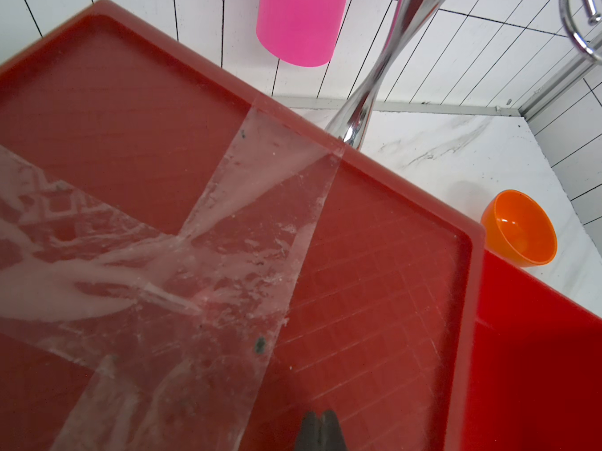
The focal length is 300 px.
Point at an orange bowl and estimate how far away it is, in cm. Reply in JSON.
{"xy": [519, 229], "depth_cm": 46.8}
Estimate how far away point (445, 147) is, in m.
0.524
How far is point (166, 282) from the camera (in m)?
0.097
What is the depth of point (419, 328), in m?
0.115
